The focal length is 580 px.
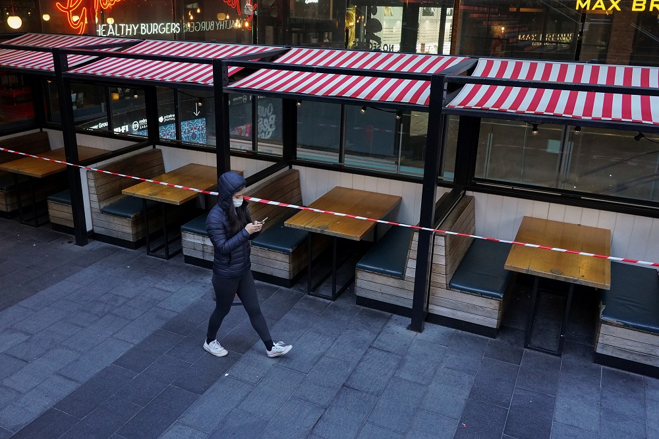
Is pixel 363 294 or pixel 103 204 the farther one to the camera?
pixel 103 204

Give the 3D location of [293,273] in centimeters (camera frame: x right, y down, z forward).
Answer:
(-42, 64, 688)

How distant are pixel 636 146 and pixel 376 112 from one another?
314cm

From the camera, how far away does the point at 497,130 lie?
23.4ft

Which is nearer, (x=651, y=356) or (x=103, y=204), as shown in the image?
(x=651, y=356)

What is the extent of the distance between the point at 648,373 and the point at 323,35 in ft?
18.9

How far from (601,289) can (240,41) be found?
6.00 m

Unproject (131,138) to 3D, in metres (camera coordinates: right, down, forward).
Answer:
(-3.16, -1.29, 9.27)

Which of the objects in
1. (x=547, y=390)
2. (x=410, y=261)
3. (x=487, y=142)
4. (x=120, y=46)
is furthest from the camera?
(x=120, y=46)

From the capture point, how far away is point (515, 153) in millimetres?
7109

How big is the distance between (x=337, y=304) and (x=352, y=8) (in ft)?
13.3

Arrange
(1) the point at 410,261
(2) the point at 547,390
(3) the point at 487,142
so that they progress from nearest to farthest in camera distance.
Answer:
1. (2) the point at 547,390
2. (1) the point at 410,261
3. (3) the point at 487,142

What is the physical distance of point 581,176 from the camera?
22.6 feet

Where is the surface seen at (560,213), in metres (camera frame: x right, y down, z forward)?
(2.72, -0.07, 6.84)

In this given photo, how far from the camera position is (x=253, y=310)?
5.33 metres

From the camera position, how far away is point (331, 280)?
22.9ft

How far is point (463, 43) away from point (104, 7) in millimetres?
5916

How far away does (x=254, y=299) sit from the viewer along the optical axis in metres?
5.31

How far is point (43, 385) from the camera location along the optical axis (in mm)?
5066

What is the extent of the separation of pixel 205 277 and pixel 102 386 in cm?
223

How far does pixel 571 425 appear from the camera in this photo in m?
4.72

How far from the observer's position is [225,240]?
492 centimetres

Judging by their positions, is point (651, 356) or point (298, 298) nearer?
point (651, 356)
